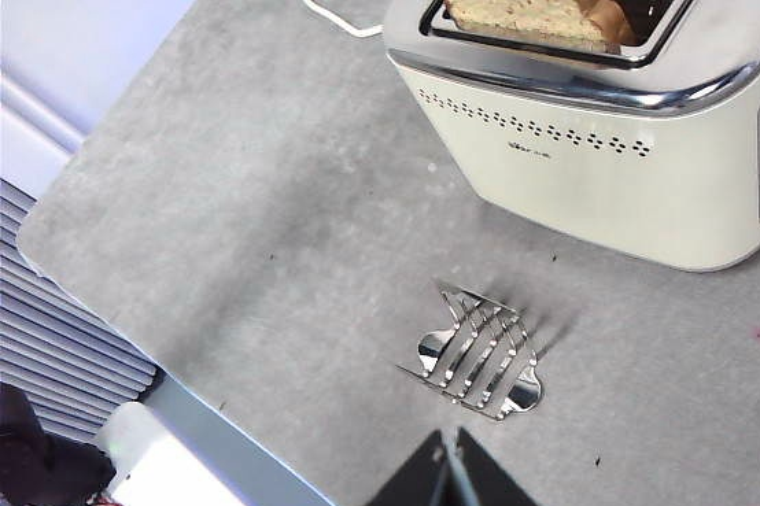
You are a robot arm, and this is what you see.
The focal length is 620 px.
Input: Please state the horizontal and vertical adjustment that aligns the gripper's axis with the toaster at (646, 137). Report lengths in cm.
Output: 9.8cm right / 4.8cm up.
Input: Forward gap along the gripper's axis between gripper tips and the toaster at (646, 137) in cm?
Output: 21.9cm.
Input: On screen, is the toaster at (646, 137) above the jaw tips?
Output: Yes.
